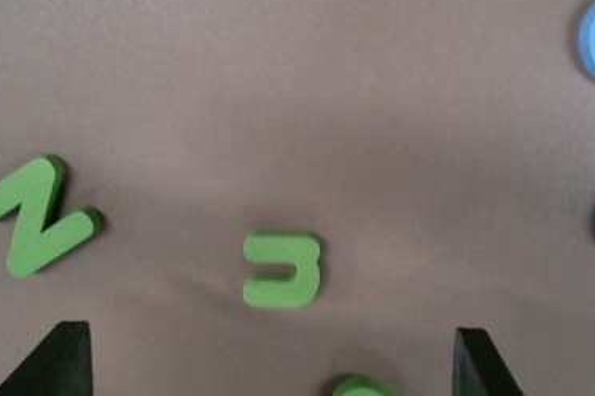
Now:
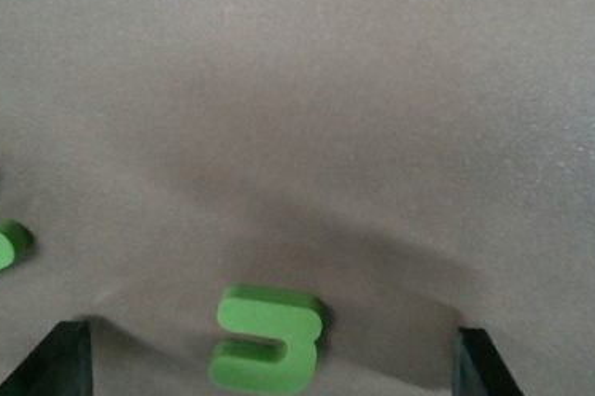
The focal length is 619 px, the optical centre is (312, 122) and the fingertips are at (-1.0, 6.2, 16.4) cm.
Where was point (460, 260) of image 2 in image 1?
[416, 192]
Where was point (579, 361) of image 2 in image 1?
[516, 257]
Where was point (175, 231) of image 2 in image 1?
[206, 196]
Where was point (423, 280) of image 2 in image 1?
[392, 210]
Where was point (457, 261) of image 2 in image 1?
[414, 193]
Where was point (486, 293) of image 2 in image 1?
[439, 215]
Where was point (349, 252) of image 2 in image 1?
[334, 196]
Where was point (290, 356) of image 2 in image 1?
[300, 275]
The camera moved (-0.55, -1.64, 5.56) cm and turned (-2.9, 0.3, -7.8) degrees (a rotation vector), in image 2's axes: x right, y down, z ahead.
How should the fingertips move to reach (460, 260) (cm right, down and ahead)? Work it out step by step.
Match in image 1: (416, 192)
Lens distortion: small
Without the rotation = (416, 192) rotated by (2.9, -0.3, 7.8) degrees = (404, 174)
Shift in y = 174 - 260 = -86 px
Pixels from centre = 174 - 122 = 52 px
Depth = (focal length * move down - pixels from centre * move ahead) / shift = (619 * (-1.64) - 52 * 5.56) / (-86) = (-1015.16 - 289.12) / (-86) = -1304.28 / (-86) = 15.2 cm
Right of the camera = (x - centre x) * depth / focal length = (460 - 312) * 15.2 / 619 = 3.6 cm
Down from the camera = (y - centre y) * depth / focal length = (260 - 122) * 15.2 / 619 = 3.4 cm
Offset = (right, down, depth) - fingertips = (3.6, 3.4, 15.2) - (-1.0, 6.2, 16.4) = (4.6, -2.8, -1.2) cm
Between the fingers? no
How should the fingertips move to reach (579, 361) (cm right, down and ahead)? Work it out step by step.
Match in image 1: (516, 257)
Lens distortion: small
Without the rotation = (516, 257) rotated by (2.9, -0.3, 7.8) degrees = (492, 250)
Shift in y = 250 - 361 = -111 px
Pixels from centre = 250 - 122 = 128 px
Depth = (focal length * move down - pixels from centre * move ahead) / shift = (619 * (-1.64) - 128 * 5.56) / (-111) = (-1015.16 - 711.68) / (-111) = -1726.84 / (-111) = 15.6 cm
Right of the camera = (x - centre x) * depth / focal length = (579 - 312) * 15.6 / 619 = 6.7 cm
Down from the camera = (y - centre y) * depth / focal length = (361 - 122) * 15.6 / 619 = 6.0 cm
Offset = (right, down, depth) - fingertips = (6.7, 6.0, 15.6) - (-1.0, 6.2, 16.4) = (7.7, -0.2, -0.8) cm
Between the fingers? no
